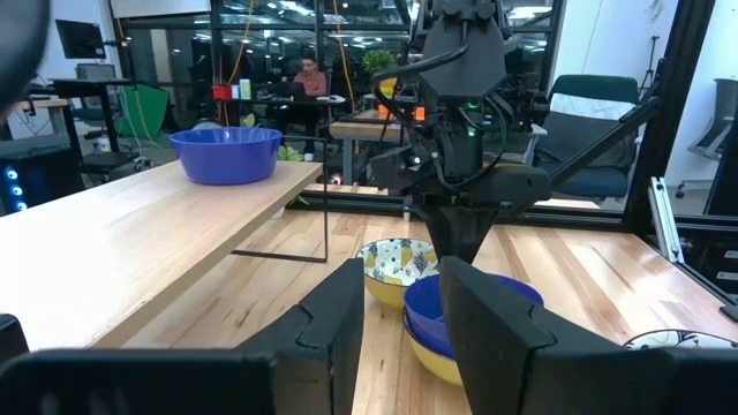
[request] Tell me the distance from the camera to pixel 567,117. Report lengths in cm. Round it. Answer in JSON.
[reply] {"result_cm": 208}
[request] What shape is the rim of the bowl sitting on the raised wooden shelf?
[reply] Round
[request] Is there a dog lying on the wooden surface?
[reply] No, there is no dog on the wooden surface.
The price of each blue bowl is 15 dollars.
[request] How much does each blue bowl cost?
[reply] 15 dollars
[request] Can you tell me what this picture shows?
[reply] A black robotic gripper reaches over a wooden surface with blue and patterned bowls near a raised shelf, with another robot arm ahead and a person sitting in the office area behind.
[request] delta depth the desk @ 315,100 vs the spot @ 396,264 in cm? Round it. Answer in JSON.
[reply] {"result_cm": 296}
